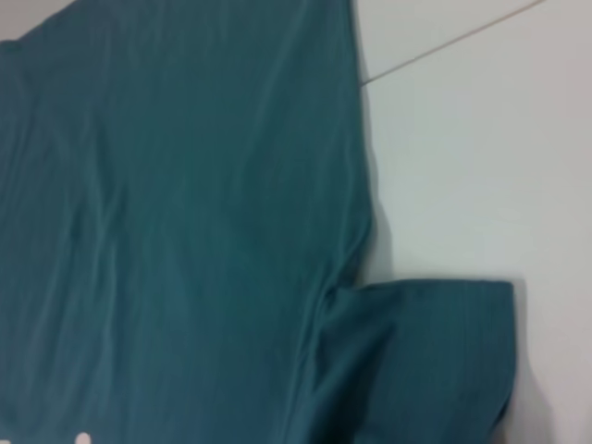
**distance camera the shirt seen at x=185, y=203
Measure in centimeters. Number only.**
36.6

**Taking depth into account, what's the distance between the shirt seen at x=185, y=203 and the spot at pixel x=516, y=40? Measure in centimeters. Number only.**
21.6

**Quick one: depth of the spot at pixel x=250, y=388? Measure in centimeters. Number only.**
27.4

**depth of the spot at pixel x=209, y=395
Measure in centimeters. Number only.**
28.5

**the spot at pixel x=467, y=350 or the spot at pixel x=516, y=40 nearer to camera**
spot at pixel x=467, y=350

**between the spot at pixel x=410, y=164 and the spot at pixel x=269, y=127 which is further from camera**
spot at pixel x=269, y=127

